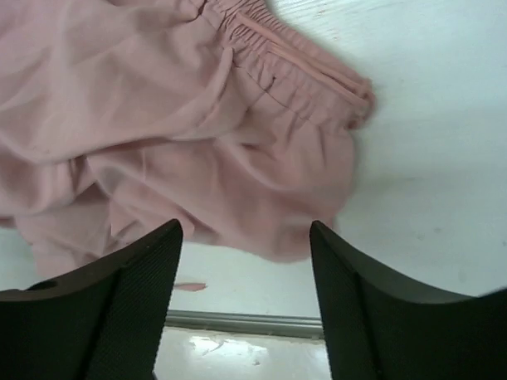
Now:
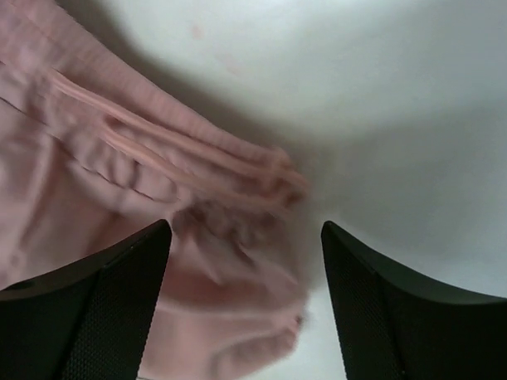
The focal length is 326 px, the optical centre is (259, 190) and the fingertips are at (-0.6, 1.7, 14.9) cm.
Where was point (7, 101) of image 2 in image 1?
[210, 23]
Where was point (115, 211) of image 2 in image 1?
[251, 107]
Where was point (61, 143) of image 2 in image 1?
[234, 55]
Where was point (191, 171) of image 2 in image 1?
[308, 86]
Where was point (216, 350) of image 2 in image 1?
[284, 222]
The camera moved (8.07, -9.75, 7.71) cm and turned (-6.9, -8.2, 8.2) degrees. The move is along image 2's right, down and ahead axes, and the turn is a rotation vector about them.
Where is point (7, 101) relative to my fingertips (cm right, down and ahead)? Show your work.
Same point in image 1: (210, 23)
Lens distortion: small
Without the rotation = (210, 23) rotated by (6.9, 8.2, -8.2) degrees = (228, -20)
Shift in x = 228 - 7 = 221 px
Pixels from centre = 228 - 259 = -31 px
Depth = (focal length × move right - pixels from centre × move ahead) / shift = (326 × 8.07 - (-31) × 7.71) / 221 = (2630.82 - (-239.01)) / 221 = 2869.83 / 221 = 13.0 cm
Right of the camera ≈ -10.2 cm
Down from the camera ≈ -3.6 cm
Offset = (right, down, depth) - fingertips = (-10.2, -3.6, 13.0) - (-0.6, 1.7, 14.9) = (-9.6, -5.3, -1.9) cm
Between the fingers? no
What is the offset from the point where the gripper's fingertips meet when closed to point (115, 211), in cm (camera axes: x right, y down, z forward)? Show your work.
Same point in image 1: (251, 107)
Lens distortion: small
Without the rotation = (251, 107) rotated by (6.9, 8.2, -8.2) degrees = (283, 62)
Shift in x = 283 - 115 = 168 px
Pixels from centre = 283 - 259 = 24 px
Depth = (focal length × move right - pixels from centre × move ahead) / shift = (326 × 8.07 - 24 × 7.71) / 168 = (2630.82 - 185.04) / 168 = 2445.78 / 168 = 14.6 cm
Right of the camera = (x - centre x) × depth / focal length = (115 - 259) × 14.6 / 326 = -6.4 cm
Down from the camera = (y - centre y) × depth / focal length = (211 - 190) × 14.6 / 326 = 0.9 cm
Offset = (right, down, depth) - fingertips = (-6.4, 0.9, 14.6) - (-0.6, 1.7, 14.9) = (-5.8, -0.8, -0.3) cm
Between the fingers? no
